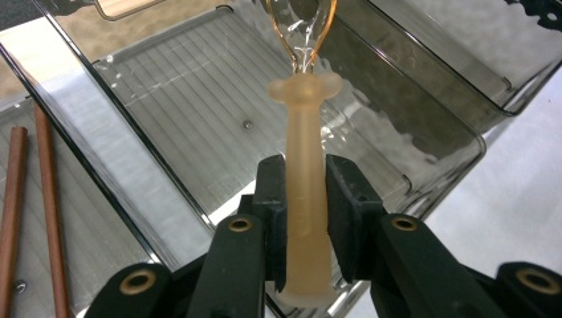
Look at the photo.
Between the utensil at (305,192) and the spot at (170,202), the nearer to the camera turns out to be the utensil at (305,192).
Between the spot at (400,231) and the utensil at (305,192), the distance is 28 millimeters.
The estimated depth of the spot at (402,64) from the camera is 190 millimeters.
